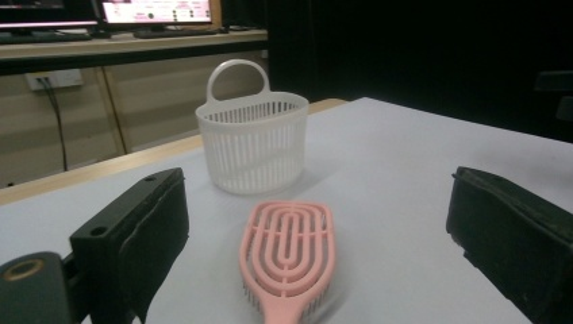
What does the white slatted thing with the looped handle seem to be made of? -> It seems to be made of plastic.
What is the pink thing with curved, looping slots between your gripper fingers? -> It is a hairbrush.
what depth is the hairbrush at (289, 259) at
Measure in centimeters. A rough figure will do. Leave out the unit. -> 21
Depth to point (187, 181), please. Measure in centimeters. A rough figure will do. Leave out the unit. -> 37
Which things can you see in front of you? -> I can see a white basket and a pink hairbrush on a white table, with screens on a desk behind them.
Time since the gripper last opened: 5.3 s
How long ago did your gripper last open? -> 5.3 seconds ago
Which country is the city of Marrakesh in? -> Marrakesh is in Morocco.
